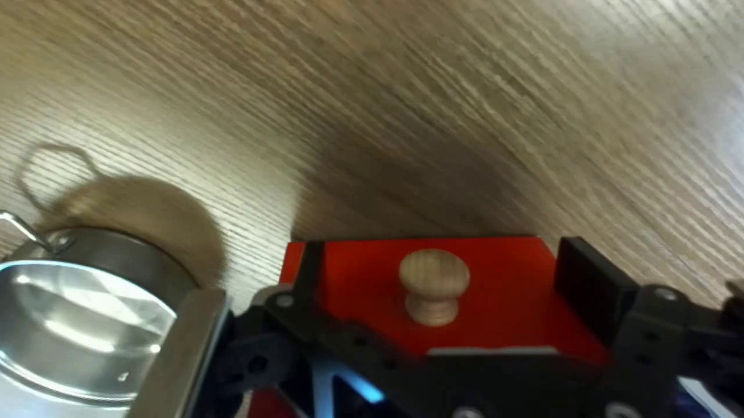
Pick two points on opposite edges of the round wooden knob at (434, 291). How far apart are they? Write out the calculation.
Physical size ≈ 2.9 cm
Edge pixels: (434, 248), (434, 327)
Size in pixels = 327 - 248 = 79 px
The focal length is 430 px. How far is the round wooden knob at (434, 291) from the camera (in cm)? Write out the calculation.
Depth = focal length * physical size / size in pixels = 430 * 2.9 / 79 = 15.8 cm
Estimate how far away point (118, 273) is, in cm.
17.4
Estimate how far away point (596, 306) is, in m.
0.136
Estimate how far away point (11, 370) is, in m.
0.213
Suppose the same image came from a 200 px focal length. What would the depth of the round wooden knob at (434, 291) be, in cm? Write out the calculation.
Depth = focal length * physical size / size in pixels = 200 * 2.9 / 79 = 7.3 cm
